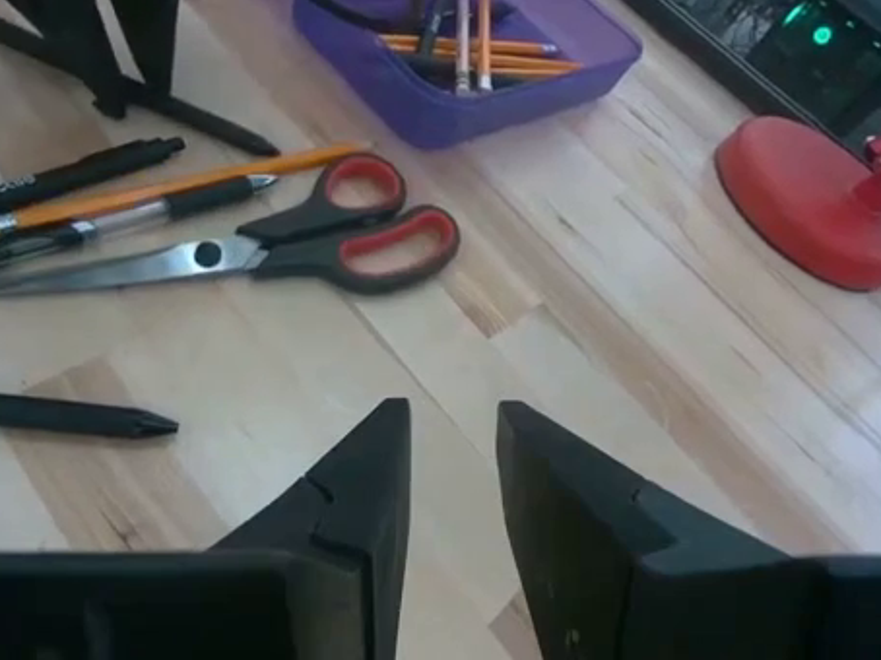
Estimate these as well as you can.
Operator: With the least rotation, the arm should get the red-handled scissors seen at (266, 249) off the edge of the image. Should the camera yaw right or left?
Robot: right
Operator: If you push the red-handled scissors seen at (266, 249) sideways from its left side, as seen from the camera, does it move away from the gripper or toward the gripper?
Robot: toward the gripper
